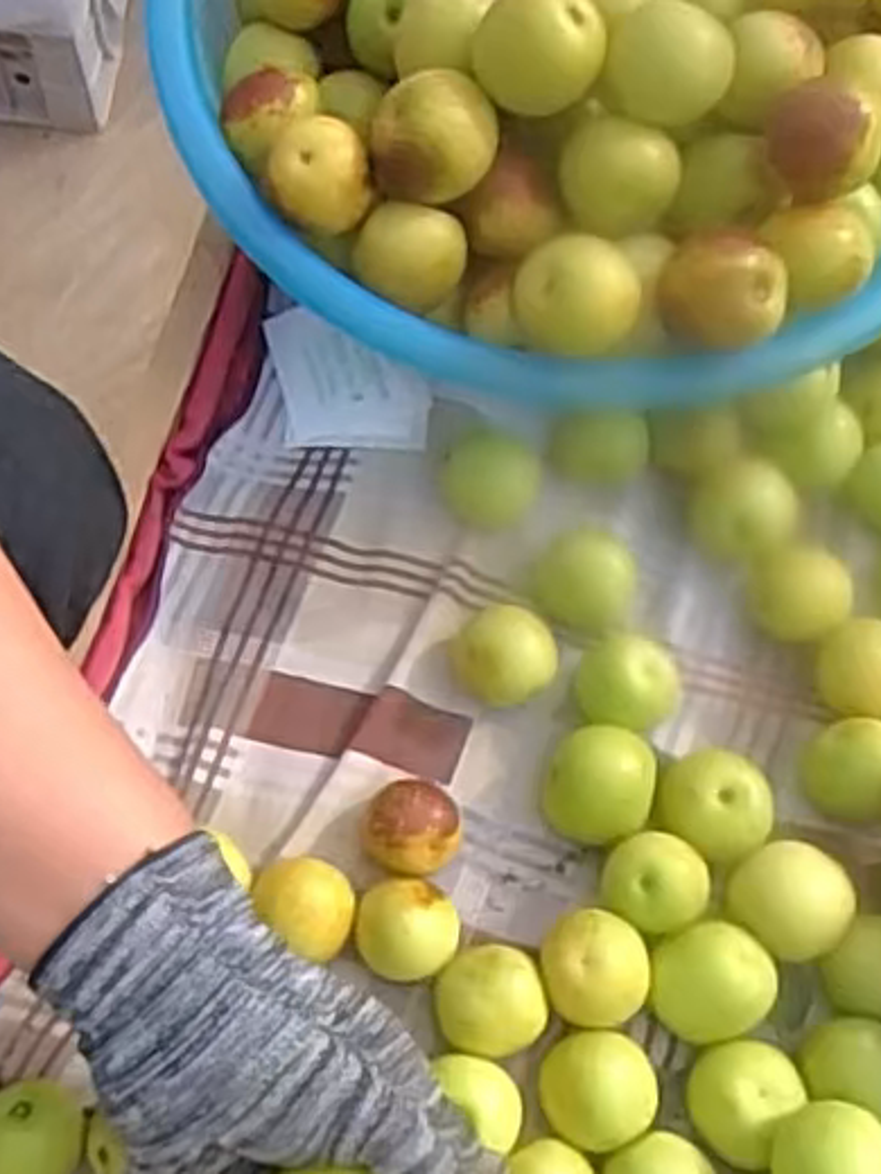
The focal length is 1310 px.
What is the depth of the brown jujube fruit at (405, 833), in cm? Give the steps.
Opposite edges: (411, 777), (411, 878)
Physical size ≈ 3.2 cm
Size in pixels = 878 − 777 = 101 px
Distance = focal length × physical size / size in pixels = 1310 × 3.2 / 101 = 41.5 cm
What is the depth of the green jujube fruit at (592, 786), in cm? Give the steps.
Opposite edges: (597, 724), (597, 847)
Physical size ≈ 3.9 cm
Size in pixels = 847 − 724 = 123 px
Distance = focal length × physical size / size in pixels = 1310 × 3.9 / 123 = 41.5 cm
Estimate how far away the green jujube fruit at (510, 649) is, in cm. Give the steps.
Opposite edges: (449, 655), (559, 655)
Physical size ≈ 3.6 cm
Size in pixels = 559 − 449 = 110 px
Distance = focal length × physical size / size in pixels = 1310 × 3.6 / 110 = 42.9 cm
